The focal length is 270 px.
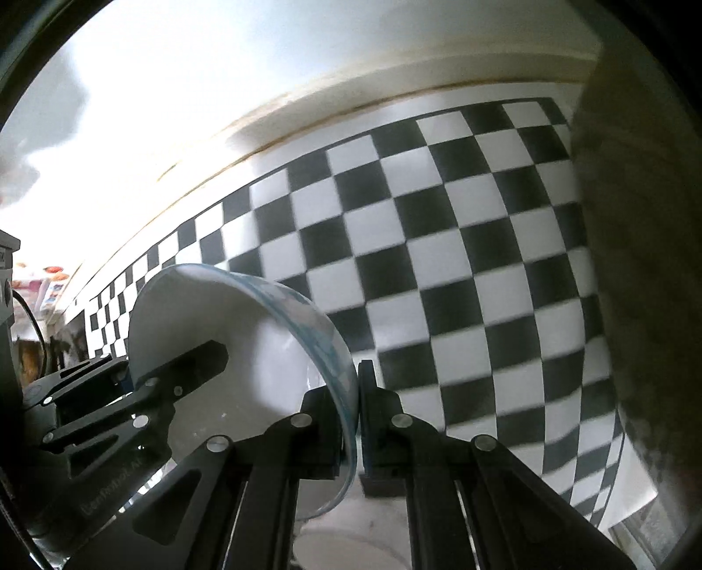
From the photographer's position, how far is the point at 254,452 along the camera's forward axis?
67 millimetres

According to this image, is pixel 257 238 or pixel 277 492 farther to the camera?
pixel 257 238

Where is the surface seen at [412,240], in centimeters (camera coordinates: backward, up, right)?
(-22.3, 4.9, 5.2)

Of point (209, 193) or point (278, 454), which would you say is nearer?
point (278, 454)

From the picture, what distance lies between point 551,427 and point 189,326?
31.4 cm

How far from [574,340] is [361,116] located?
29.7 centimetres

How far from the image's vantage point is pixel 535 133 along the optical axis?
0.179 meters

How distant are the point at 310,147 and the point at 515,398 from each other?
1.036 ft

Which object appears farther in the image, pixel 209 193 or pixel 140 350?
pixel 209 193

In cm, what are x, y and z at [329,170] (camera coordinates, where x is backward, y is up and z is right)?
(-24.3, 12.5, -2.2)

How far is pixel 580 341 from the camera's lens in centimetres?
17.6

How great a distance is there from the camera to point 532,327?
0.631 ft

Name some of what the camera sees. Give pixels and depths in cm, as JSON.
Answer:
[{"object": "black-and-white mat", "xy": [438, 272], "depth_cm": 21.7}]

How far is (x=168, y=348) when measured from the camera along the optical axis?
136 mm

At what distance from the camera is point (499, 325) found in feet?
0.662

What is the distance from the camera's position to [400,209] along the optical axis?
0.225 m

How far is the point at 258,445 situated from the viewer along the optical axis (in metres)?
0.070

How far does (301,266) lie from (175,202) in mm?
238
